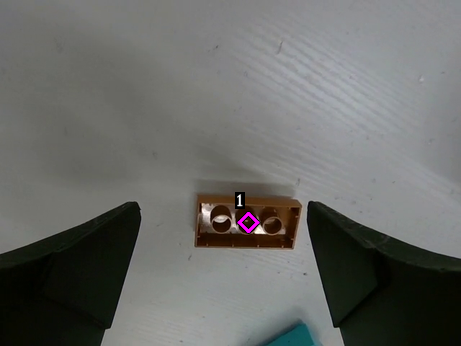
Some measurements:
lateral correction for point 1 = right
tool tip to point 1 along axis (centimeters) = 1.0
